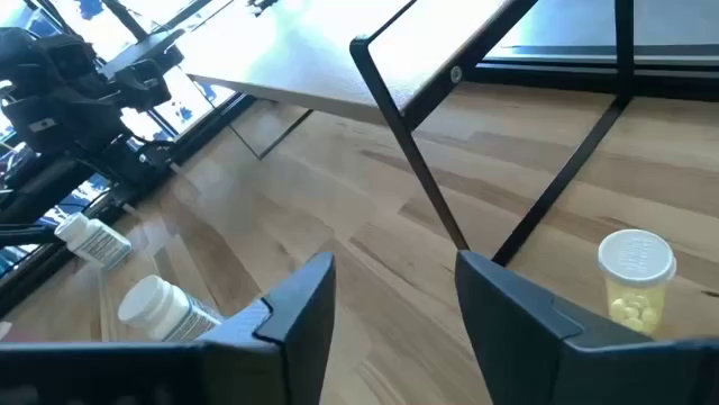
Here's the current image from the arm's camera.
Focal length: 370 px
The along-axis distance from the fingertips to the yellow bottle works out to 4.3cm.
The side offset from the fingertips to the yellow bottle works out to 10.8cm to the right.
